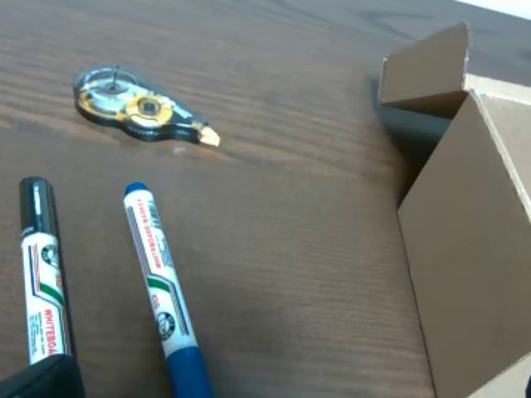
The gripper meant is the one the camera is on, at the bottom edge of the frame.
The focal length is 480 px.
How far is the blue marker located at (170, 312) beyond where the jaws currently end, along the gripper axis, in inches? Approx. 4.1 inches.
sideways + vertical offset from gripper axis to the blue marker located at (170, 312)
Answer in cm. Go 5.8 centimetres left and 6.3 centimetres down.
